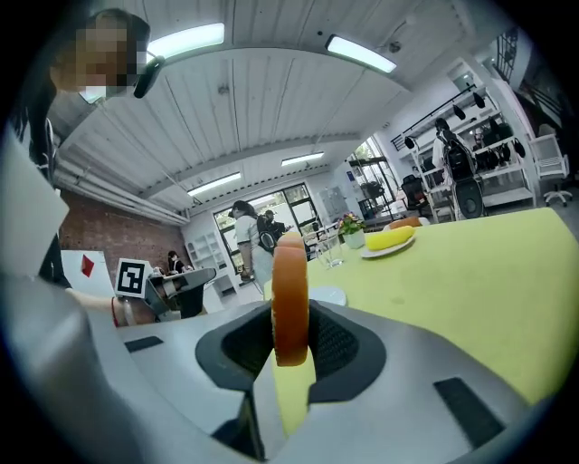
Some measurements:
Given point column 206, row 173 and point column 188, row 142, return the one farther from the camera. point column 206, row 173
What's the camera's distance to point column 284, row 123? 2.19 m
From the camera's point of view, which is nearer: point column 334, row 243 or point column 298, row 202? point column 334, row 243
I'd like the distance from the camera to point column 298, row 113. 2.02 m
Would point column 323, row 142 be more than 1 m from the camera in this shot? yes
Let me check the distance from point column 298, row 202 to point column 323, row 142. 2.03 m
